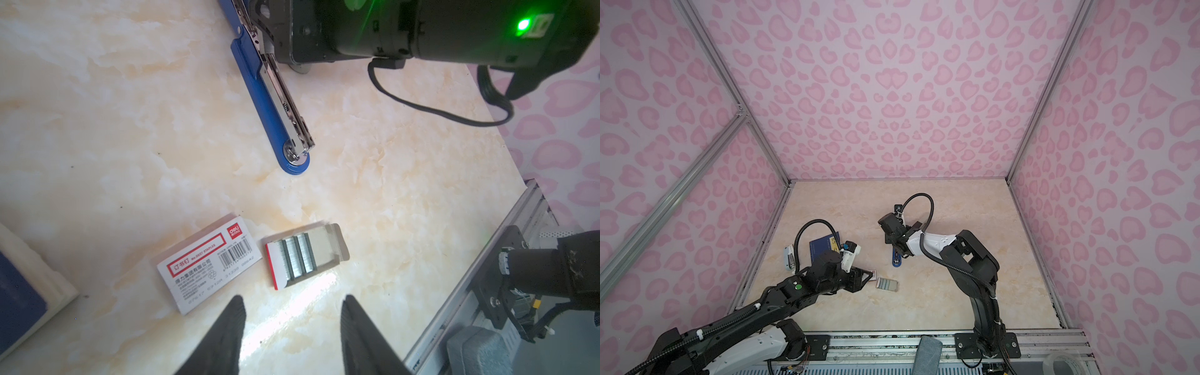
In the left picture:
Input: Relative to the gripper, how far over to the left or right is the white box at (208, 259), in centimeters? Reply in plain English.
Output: 6.4 cm left to line up with the white box at (208, 259).
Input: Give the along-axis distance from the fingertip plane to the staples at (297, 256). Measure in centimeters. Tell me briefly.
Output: Around 9.4 cm to go.
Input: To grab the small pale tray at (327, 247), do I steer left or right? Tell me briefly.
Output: Right for the small pale tray at (327, 247).
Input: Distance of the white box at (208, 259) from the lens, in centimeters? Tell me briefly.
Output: Looks like 16.4 cm.
